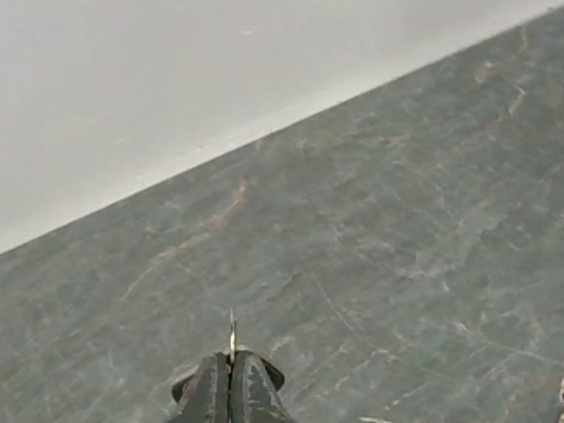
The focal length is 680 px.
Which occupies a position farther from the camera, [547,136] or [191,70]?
[191,70]

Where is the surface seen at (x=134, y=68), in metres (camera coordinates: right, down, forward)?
(-0.148, -0.142, 0.693)

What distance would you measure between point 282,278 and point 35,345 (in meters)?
0.238

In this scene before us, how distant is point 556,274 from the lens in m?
0.503

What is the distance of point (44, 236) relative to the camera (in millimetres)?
728

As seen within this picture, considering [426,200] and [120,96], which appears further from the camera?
[120,96]

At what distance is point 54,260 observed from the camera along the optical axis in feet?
2.274

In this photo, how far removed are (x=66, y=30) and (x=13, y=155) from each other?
0.144m

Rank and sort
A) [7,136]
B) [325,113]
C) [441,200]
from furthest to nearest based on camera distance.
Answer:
[325,113]
[7,136]
[441,200]

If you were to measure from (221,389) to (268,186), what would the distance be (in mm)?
559

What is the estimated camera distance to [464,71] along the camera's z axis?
724 mm

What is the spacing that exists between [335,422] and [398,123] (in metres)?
0.334

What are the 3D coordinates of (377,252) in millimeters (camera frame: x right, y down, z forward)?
(79, 35, 571)

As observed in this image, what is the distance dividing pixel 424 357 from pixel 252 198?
0.257m

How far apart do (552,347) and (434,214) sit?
6.39 inches

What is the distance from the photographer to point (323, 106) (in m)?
0.751

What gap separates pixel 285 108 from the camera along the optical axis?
2.488 feet

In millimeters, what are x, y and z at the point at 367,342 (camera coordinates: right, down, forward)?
(63, 98, 506)

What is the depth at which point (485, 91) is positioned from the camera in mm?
688

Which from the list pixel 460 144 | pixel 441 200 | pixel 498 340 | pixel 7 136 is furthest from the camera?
pixel 7 136

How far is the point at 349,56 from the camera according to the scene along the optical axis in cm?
75.6

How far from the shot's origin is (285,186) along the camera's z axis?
0.670 metres

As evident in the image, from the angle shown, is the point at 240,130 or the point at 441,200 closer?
the point at 441,200
